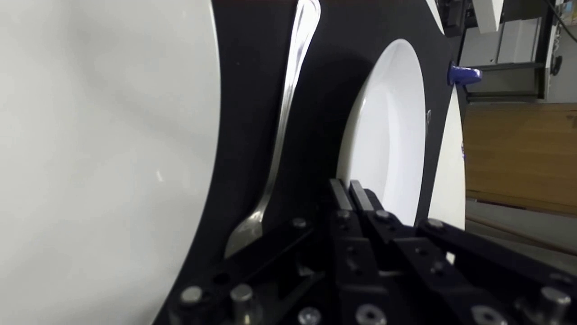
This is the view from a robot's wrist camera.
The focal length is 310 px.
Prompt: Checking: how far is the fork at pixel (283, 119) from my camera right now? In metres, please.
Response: 0.164 metres

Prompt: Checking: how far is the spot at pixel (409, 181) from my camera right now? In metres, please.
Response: 0.291 metres

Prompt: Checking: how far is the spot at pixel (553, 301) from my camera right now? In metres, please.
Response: 0.082 metres

